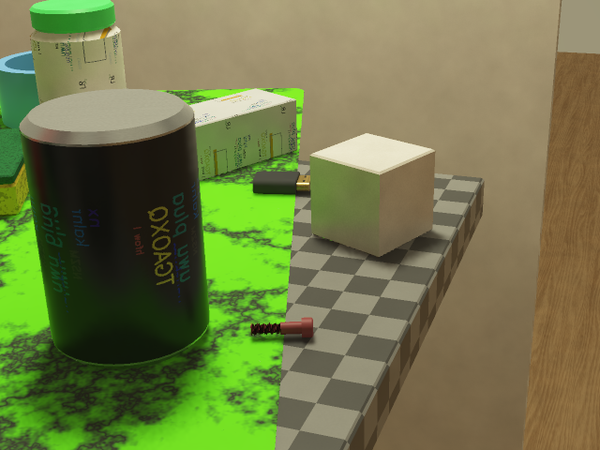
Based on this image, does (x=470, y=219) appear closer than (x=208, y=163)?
Yes

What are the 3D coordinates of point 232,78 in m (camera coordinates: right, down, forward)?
(-0.079, -0.170, 1.051)

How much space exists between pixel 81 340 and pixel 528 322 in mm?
739

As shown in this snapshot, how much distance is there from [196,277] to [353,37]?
0.627m

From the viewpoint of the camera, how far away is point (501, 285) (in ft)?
3.389

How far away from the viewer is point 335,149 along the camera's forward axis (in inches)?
20.37

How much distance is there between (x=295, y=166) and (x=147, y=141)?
285 mm

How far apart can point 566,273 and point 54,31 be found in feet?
6.669

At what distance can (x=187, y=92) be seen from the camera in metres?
0.837

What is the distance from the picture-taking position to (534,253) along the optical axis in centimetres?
100.4

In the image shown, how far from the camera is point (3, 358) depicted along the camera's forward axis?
413 millimetres

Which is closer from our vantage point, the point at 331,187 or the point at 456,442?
the point at 331,187

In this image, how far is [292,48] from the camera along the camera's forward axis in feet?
3.317

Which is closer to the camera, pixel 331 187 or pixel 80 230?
pixel 80 230

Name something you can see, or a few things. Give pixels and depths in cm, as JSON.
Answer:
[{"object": "cube", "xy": [372, 193], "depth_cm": 48.8}, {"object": "bolt", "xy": [285, 328], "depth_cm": 41.9}]

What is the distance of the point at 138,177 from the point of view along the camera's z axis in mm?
366

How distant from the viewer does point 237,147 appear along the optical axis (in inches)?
24.93

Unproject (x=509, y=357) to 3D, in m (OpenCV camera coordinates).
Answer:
(0.247, 0.156, 1.065)
